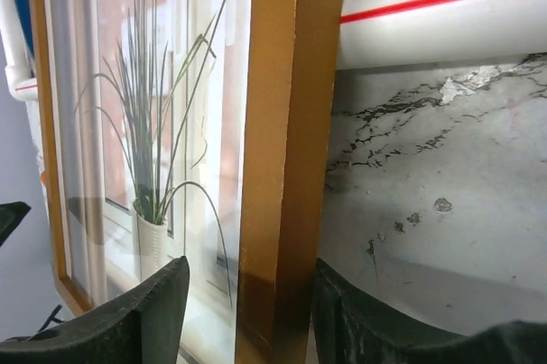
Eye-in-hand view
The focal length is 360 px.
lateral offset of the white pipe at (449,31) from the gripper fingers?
Right 5.4 cm
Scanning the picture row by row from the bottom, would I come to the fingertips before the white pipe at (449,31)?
Yes
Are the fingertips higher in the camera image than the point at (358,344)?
Yes
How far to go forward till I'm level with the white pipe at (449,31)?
1.3 cm
